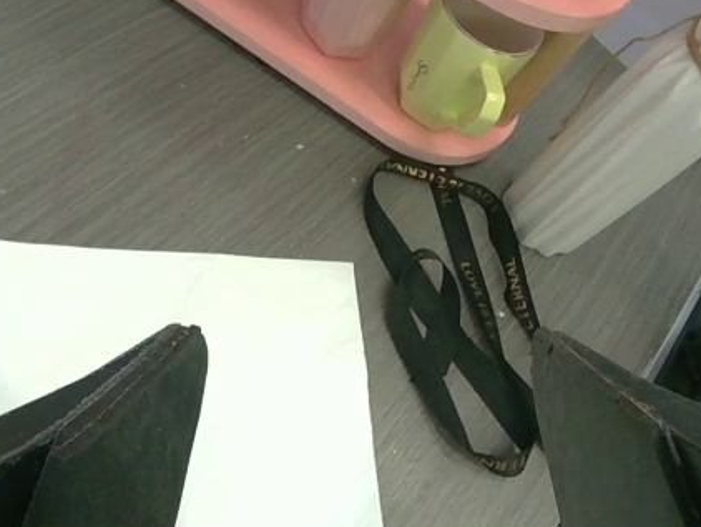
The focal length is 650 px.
### What's the distance from my viewpoint to the spot at pixel column 366, row 516 in centimetres? Digits only.
42.2

### Depth reading at the spot at pixel column 617, row 20 in centimetres? Digits only.
73.2

### For this image, determine the depth of the spot at pixel column 344, row 213. Give it in centimetres. Digits only.
51.3

### What is the distance between the camera and the spot at pixel column 419, row 102 in centimetres? Digits only.
50.9

